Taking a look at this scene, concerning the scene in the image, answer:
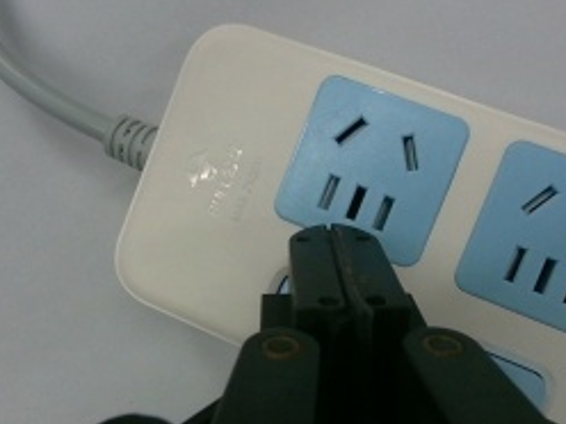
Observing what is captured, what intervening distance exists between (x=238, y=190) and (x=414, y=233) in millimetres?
42

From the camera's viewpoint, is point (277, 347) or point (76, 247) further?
point (76, 247)

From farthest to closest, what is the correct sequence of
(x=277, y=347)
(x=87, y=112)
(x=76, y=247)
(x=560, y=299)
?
(x=76, y=247) → (x=87, y=112) → (x=560, y=299) → (x=277, y=347)

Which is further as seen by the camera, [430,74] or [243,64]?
[430,74]

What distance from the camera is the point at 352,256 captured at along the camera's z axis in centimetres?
8.7

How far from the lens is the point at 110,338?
0.16 metres

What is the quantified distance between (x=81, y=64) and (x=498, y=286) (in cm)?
14.5

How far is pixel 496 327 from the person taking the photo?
10.8 centimetres

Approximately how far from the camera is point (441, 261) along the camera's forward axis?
10.9cm

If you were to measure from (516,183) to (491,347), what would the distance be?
0.121 feet

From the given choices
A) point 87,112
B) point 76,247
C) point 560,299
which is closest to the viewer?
point 560,299

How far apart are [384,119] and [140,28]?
3.87 inches

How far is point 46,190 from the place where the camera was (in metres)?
0.17

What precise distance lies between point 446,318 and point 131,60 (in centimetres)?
12.6

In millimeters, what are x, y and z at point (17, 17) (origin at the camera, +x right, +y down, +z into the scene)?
(-91, -67, 173)

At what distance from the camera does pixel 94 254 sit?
0.16 meters

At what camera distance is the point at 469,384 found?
62 mm

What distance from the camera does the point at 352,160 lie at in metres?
0.11

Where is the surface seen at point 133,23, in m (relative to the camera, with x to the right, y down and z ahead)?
(-0.049, -0.062, 0.166)

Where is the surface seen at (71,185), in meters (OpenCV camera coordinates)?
(-0.070, -0.009, 0.166)

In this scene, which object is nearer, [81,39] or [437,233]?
[437,233]

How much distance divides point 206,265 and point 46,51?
103 millimetres

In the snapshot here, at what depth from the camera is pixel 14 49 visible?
0.17 metres
